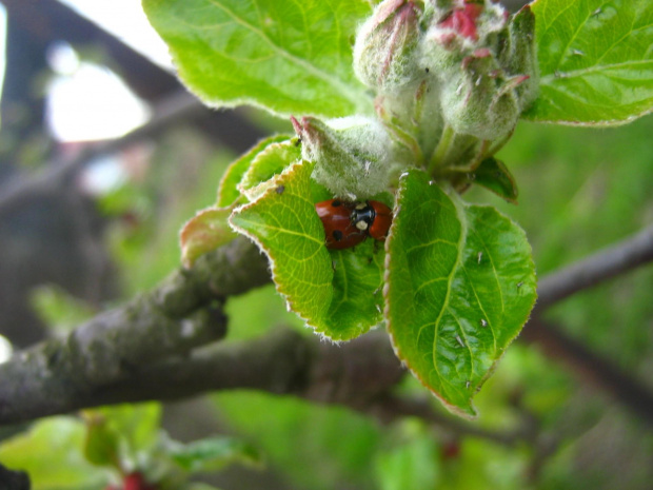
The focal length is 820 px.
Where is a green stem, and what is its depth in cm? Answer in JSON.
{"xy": [441, 149], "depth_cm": 8.2}
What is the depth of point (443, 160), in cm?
8.4
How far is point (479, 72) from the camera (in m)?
0.073
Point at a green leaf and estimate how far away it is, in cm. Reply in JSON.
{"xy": [454, 289], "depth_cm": 7.9}
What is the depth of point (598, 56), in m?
0.083
